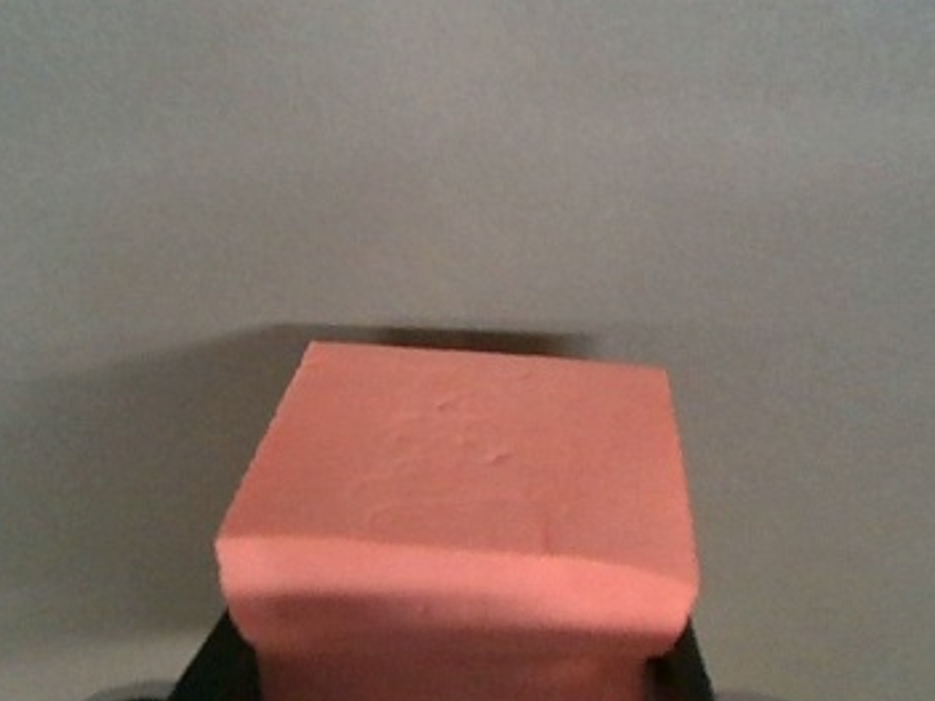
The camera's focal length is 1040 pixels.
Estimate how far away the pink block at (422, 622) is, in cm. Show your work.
Physical size ~ 5.7 cm
Edges: (231, 609), (672, 639)
Size in pixels = sqrt((672 - 231)**2 + (639 - 609)**2) = 442 px
Distance = focal length * physical size / size in pixels = 1040 * 5.7 / 442 = 13.4 cm
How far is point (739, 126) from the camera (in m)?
0.191
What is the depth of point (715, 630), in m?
0.232
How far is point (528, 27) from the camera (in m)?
0.181
